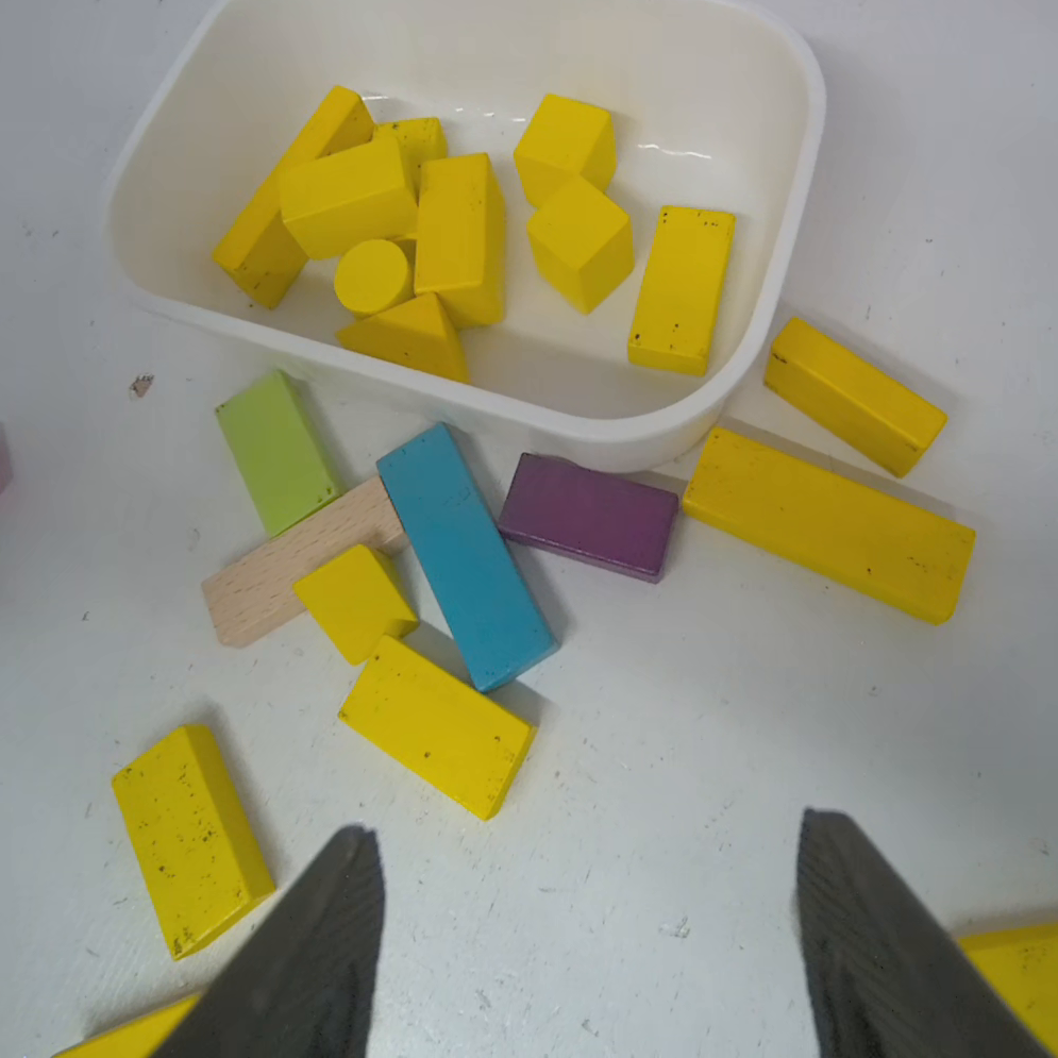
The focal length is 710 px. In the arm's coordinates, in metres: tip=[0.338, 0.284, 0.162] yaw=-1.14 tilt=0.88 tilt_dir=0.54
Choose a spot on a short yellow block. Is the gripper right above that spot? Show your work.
Short yellow block: at (432, 723)
Going straight down, the gripper lands at: (613, 807)
Gap right in the picture: about -0.058 m
Gap up in the picture: about 0.023 m
Picture right, in the arm's axes = (cos(yaw), sin(yaw)) = (cos(-1.14), sin(-1.14)) = (0.418, -0.909)
Picture up, in the arm's axes = (-sin(yaw), cos(yaw)) = (0.909, 0.418)
Move = gap right * picture right + gap up * picture up = -0.058 * (0.418, -0.909) + 0.023 * (0.909, 0.418) = (-0.003, 0.062) m
Target = tip + move = (0.338, 0.284) + (-0.003, 0.062) = (0.335, 0.346) m
Distance to move = sqrt((-0.003)^2 + 0.062^2) = 0.062 m
Lined up (within 0.02 m)? 0.062 >= 0.02, so no
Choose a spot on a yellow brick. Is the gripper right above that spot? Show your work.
Yellow brick: at (177, 799)
Going straight down, the gripper lands at: (613, 807)
Gap right in the picture: about -0.147 m
Gap up in the picture: about 0.001 m
Picture right, in the arm's axes = (cos(yaw), sin(yaw)) = (cos(-1.14), sin(-1.14)) = (0.418, -0.909)
Picture up, in the arm's axes = (-sin(yaw), cos(yaw)) = (0.909, 0.418)
Move = gap right * picture right + gap up * picture up = -0.147 * (0.418, -0.909) + 0.001 * (0.909, 0.418) = (-0.061, 0.134) m
Target = tip + move = (0.338, 0.284) + (-0.061, 0.134) = (0.277, 0.418) m
Distance to move = sqrt((-0.061)^2 + 0.134^2) = 0.147 m
Lined up (within 0.02 m)? 0.147 >= 0.02, so no
